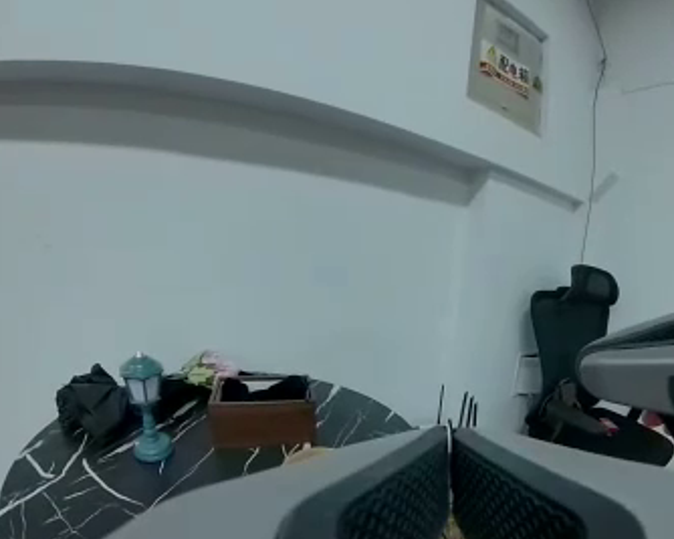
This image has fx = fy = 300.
I'd like the distance from the camera to the surface at 515,83.

approximately 99.4 cm

With the surface at 420,449 as zero, what's the depth of the surface at 206,186?

approximately 76.4 cm

How far from the camera would you say the brown box at 263,414 is?

approximately 55.8 cm

So how far away from us is the surface at 289,408 in this picture?

approximately 56.5 cm

Estimate the distance that separates the brown box at 263,414 and the surface at 420,449.

approximately 54.6 cm

If I drew a straight line from the surface at 515,83 to the surface at 269,303, how long would it be?

approximately 124.9 cm

Which one is more distant from the lens: the surface at 451,55 or the surface at 503,352?

the surface at 503,352

